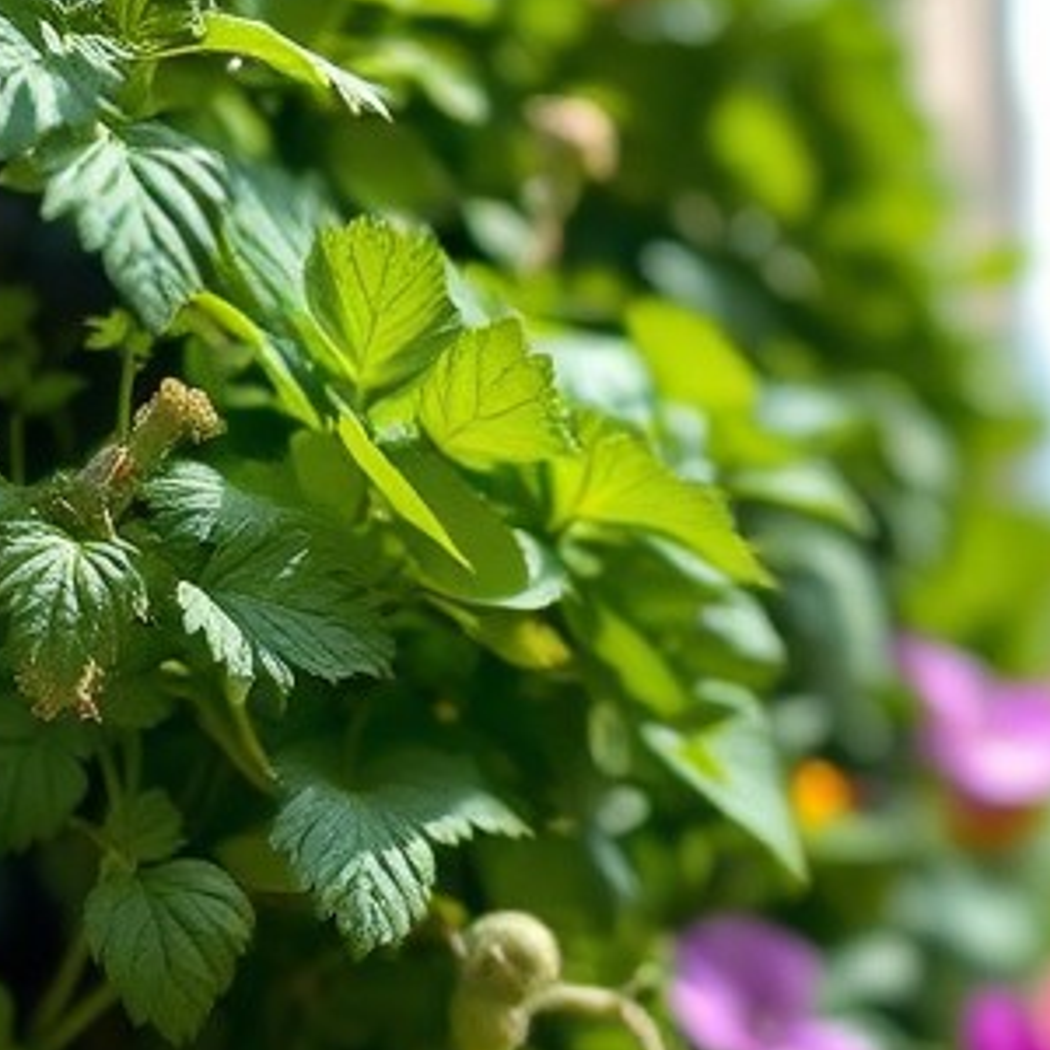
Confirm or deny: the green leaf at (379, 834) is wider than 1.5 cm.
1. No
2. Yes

2

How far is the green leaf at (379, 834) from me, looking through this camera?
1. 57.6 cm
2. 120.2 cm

1

